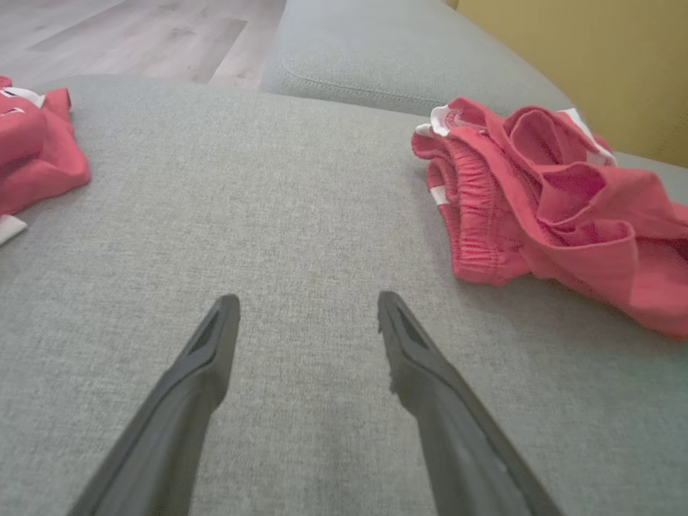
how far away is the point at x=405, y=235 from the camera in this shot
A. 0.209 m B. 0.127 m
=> A
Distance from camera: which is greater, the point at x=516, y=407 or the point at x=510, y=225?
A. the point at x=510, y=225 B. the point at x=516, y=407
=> A
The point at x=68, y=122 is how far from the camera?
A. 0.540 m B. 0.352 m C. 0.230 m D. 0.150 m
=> C
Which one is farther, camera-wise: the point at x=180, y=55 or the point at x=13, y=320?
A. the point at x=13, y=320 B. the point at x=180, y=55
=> B
